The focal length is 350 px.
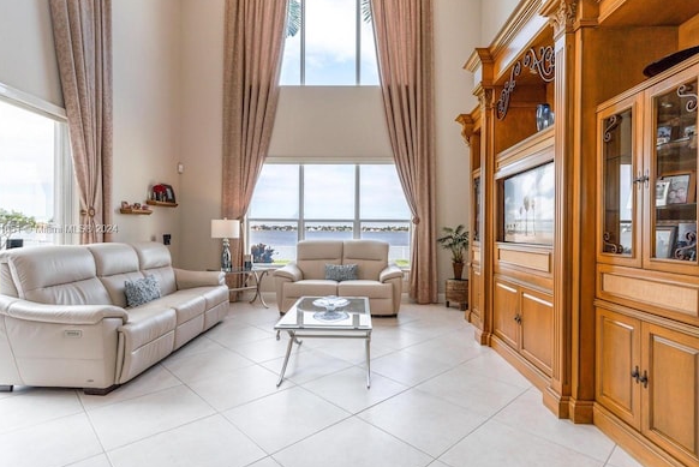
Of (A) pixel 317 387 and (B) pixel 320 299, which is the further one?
(B) pixel 320 299

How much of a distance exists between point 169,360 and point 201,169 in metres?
3.43

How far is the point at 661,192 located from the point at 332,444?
2.17 m

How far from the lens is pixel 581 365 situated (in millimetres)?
2154

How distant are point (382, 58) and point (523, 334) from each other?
177 inches

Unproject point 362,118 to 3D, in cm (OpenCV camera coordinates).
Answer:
(20, -187, 559)

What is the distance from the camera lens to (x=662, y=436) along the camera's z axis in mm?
1689

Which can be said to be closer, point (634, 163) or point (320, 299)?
point (634, 163)

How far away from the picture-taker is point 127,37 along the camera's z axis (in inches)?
175

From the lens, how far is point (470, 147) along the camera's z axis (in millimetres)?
4340

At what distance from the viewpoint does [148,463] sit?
176 cm

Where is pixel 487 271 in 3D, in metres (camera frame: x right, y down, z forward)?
(1.41, 0.39, 3.54)

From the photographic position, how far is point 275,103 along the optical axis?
5.52 meters

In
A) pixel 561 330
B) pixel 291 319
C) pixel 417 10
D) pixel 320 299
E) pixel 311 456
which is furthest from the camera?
pixel 417 10

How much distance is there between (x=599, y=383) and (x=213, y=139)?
569 cm

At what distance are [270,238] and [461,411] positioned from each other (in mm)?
4256

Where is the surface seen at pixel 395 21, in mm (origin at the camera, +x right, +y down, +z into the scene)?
(726, -3345, 5394)

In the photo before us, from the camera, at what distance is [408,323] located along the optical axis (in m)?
4.34

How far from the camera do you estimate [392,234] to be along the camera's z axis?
5.75 metres

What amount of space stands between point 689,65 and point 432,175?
3.86 metres

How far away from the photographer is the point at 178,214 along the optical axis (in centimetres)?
568

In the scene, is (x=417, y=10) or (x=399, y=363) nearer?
(x=399, y=363)

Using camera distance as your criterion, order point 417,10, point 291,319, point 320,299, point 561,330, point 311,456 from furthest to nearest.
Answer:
point 417,10, point 320,299, point 291,319, point 561,330, point 311,456
